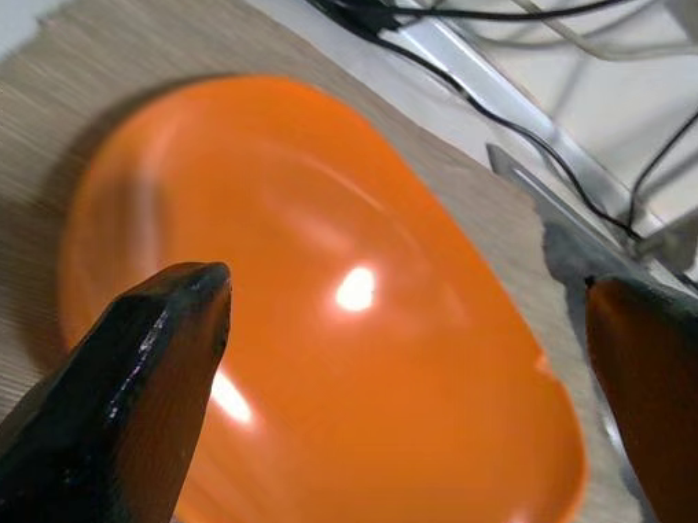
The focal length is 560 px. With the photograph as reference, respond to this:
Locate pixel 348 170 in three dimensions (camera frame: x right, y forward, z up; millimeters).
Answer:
(0, 282, 46)

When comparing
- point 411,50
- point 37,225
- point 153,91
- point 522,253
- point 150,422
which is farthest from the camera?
point 411,50

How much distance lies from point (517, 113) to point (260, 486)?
1.605ft

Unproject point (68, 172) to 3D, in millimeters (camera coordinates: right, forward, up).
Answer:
(-93, 183, 30)

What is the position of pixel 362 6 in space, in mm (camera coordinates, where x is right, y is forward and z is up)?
(10, 428, 202)

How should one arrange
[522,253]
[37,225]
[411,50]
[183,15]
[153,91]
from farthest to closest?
[411,50], [522,253], [183,15], [153,91], [37,225]

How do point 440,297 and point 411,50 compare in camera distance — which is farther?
point 411,50

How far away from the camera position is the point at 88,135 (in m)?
0.20

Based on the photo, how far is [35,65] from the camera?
0.662 ft

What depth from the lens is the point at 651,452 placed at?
8.1 cm

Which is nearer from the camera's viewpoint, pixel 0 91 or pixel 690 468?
pixel 690 468

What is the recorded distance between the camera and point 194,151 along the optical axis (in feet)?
0.70

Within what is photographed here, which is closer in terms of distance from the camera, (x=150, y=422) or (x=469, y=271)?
(x=150, y=422)

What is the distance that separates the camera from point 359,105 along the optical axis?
35.7 centimetres

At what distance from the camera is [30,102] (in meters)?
0.19

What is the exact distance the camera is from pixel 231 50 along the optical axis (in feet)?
0.96

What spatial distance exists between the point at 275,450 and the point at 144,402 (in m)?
0.12

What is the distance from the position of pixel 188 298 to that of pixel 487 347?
228mm

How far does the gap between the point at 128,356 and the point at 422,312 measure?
0.697ft

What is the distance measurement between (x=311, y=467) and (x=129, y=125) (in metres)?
0.14

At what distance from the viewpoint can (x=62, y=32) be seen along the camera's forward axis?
22.2 cm

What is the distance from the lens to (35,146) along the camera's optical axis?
181mm

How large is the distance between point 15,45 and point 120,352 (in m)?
0.19
